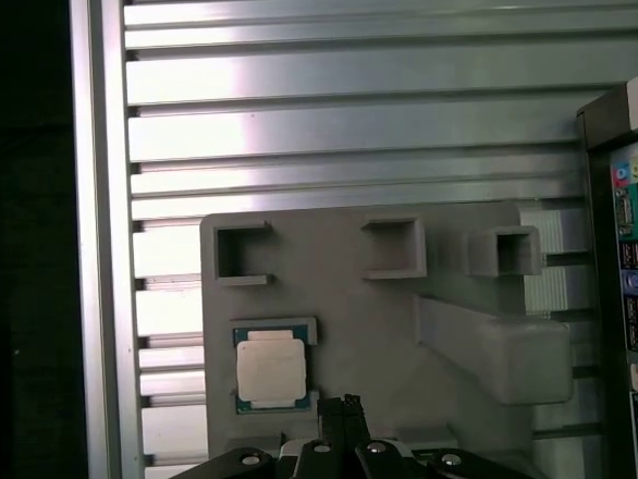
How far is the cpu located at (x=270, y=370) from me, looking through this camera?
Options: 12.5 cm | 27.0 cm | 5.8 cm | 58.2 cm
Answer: 27.0 cm
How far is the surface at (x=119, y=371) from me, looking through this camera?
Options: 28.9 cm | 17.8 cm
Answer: 28.9 cm
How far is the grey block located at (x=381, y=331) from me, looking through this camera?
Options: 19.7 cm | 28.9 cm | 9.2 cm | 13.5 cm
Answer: 28.9 cm
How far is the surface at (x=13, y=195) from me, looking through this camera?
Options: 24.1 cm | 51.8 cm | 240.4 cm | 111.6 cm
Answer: 111.6 cm
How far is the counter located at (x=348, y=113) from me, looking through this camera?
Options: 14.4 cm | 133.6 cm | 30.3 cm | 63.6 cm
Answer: 30.3 cm
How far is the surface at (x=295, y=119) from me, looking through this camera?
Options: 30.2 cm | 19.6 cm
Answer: 30.2 cm
